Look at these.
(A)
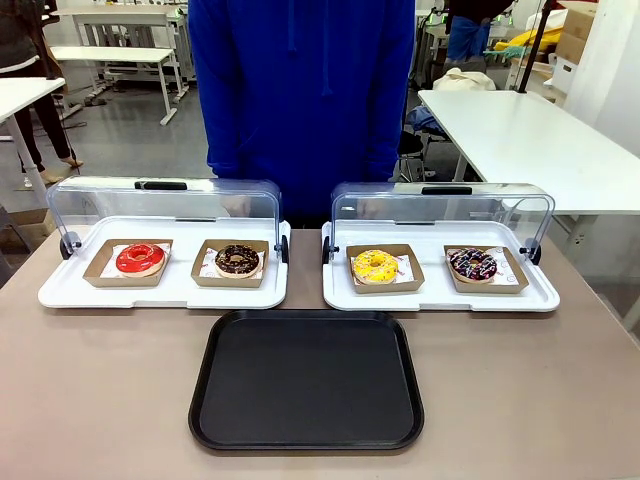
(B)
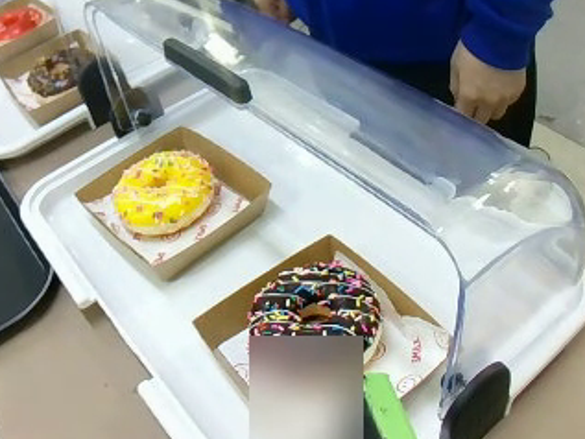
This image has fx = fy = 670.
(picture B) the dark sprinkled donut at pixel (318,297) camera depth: 46.6 cm.
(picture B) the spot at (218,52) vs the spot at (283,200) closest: The spot at (218,52).
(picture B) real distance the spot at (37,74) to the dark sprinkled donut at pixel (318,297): 50.9 cm.
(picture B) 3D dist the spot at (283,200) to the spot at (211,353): 17.1 cm.
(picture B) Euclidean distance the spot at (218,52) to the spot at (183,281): 19.2 cm.
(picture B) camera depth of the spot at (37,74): 77.2 cm.
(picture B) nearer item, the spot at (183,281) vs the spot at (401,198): The spot at (401,198).
